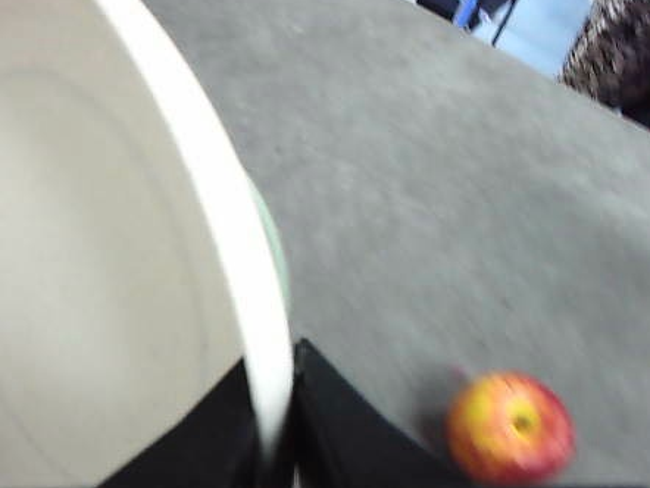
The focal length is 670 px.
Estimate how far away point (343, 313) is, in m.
0.517
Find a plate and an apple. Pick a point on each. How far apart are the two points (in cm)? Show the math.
Plate: pixel (50, 263), depth: about 19.2 cm
Apple: pixel (511, 428), depth: about 40.1 cm
Difference across the image: about 23.2 cm
Depth difference = 40.1 - 19.2 = 20.9 cm
Straight-line distance = sqrt(difference across the image^2 + depth difference^2) = sqrt(23.2^2 + 20.9^2) = 31.2 cm
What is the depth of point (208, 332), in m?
0.153
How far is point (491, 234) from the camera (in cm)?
60.5
